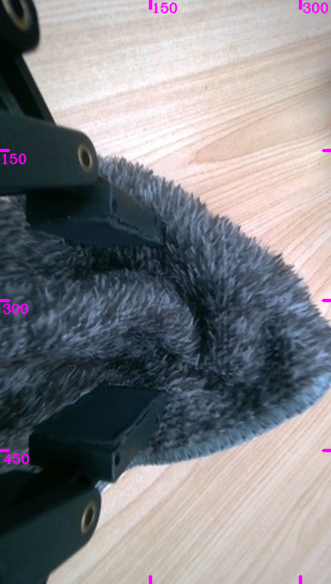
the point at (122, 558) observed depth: 5.4 inches
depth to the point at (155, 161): 5.6 inches
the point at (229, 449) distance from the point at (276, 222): 5.1 inches
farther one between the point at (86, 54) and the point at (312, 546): the point at (312, 546)
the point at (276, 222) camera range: 6.9 inches
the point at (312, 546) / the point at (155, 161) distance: 9.9 inches
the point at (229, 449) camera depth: 6.4 inches
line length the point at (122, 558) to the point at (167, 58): 9.3 inches
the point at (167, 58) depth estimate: 5.6 inches
